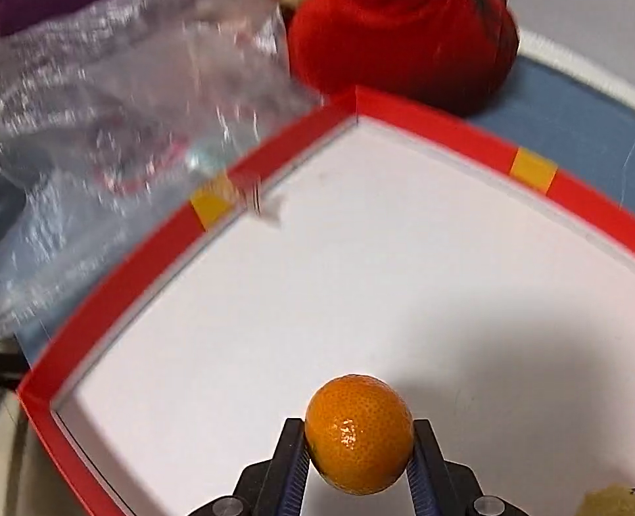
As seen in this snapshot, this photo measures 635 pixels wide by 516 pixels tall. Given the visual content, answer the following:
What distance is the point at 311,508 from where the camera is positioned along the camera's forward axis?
134 millimetres

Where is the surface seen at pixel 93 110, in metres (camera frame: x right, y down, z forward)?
(-0.139, -0.097, 0.214)

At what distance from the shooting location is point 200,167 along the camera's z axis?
0.764ft

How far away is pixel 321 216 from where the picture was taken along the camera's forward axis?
22.3 cm

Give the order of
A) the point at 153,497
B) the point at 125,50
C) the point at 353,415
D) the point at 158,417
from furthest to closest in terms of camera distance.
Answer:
the point at 125,50
the point at 158,417
the point at 153,497
the point at 353,415

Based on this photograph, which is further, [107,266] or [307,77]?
[307,77]

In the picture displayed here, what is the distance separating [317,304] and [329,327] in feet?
0.045

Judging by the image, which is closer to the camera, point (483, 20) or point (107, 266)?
point (107, 266)

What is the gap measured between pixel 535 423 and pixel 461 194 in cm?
13.6

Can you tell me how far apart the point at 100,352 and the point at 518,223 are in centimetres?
23.5

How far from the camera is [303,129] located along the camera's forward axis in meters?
0.240

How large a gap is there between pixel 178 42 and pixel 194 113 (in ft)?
0.199

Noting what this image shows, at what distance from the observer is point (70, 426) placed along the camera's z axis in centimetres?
16.1

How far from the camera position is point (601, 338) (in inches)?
6.41

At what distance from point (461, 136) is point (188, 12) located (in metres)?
0.215

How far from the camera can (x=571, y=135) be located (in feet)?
0.836

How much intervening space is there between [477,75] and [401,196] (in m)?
0.109

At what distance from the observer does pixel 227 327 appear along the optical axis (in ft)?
0.609

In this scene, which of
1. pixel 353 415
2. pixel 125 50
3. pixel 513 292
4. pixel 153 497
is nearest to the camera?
pixel 353 415

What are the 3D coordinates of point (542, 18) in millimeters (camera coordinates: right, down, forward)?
(223, -266, 325)

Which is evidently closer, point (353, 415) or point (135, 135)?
point (353, 415)

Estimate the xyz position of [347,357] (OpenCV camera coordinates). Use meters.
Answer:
(0.013, 0.043, 0.171)

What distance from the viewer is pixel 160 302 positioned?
0.197 metres
